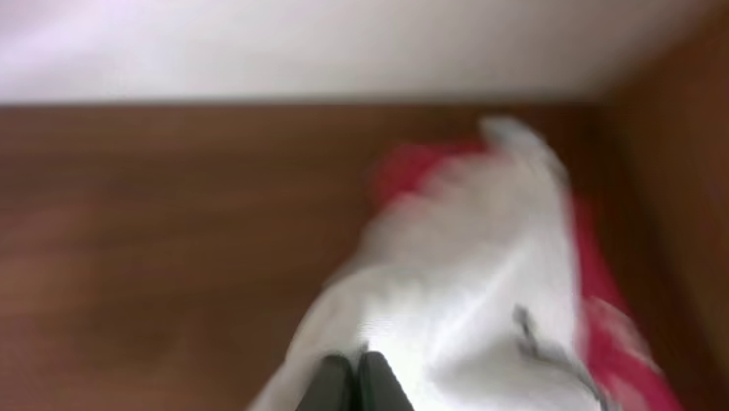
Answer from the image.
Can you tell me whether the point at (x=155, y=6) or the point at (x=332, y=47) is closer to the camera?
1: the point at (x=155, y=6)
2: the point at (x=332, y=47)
1
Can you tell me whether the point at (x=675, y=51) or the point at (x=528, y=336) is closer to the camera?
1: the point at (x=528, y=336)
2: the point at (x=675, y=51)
1
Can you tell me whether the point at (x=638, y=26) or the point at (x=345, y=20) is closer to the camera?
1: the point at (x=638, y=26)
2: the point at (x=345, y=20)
2
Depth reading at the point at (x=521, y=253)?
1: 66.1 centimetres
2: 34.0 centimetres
2
